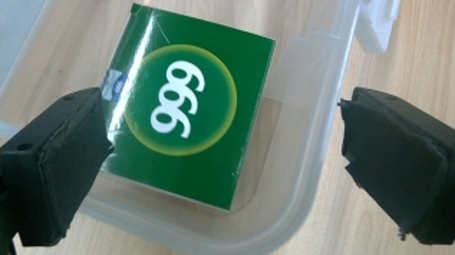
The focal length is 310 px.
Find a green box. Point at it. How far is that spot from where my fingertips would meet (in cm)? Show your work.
Where the fingertips would meet: at (219, 99), depth ≈ 10.8 cm
Green box: at (183, 85), depth ≈ 14.9 cm
Forward = object depth - fingertip depth = 14.9 - 10.8 = 4.1 cm
Right of the fingertips ≈ -1.5 cm
Down from the fingertips ≈ -0.9 cm
Total distance = √(forward² + right² + down²) = √(4.1² + (-1.5)² + (-0.9)²) = 4.5 cm
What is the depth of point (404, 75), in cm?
22.9
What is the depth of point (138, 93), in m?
0.149
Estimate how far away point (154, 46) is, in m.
0.154
